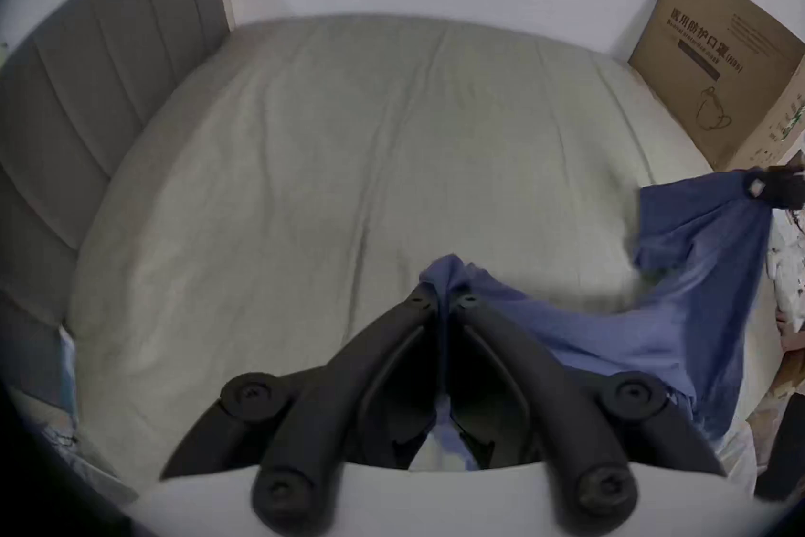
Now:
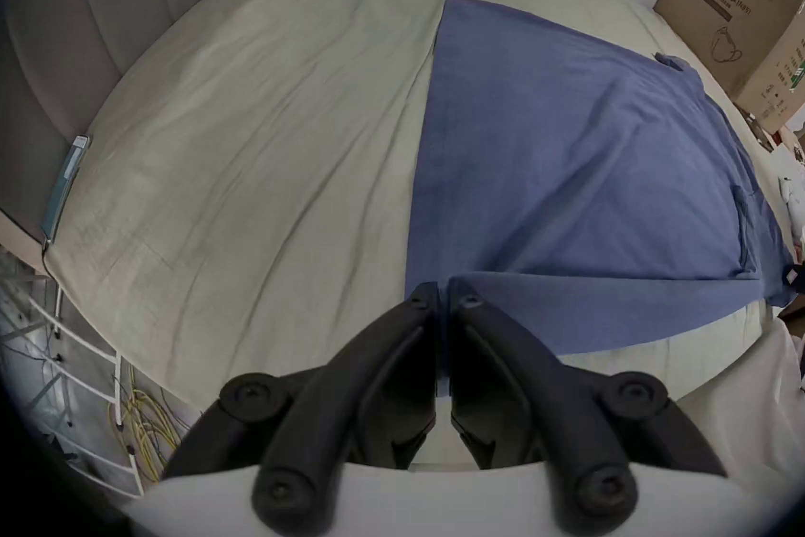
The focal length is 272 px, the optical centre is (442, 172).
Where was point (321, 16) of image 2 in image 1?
[233, 236]
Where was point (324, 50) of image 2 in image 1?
[243, 311]
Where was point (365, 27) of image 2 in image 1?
[277, 267]
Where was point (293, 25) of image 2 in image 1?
[208, 250]
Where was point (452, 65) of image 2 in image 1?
hidden
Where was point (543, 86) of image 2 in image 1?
hidden
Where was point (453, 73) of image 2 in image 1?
hidden
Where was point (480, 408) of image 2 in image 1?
on the gripper
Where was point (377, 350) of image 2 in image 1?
on the gripper
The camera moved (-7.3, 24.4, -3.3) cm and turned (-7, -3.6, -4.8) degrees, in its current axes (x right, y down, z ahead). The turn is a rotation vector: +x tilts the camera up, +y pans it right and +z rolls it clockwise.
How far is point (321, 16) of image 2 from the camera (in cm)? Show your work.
Same point in image 1: (233, 236)
Lens distortion: too large to triangulate
Depth ≈ 31.9 cm
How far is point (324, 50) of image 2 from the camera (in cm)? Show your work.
Same point in image 1: (243, 311)
Lens distortion: too large to triangulate
Depth ≈ 27.7 cm
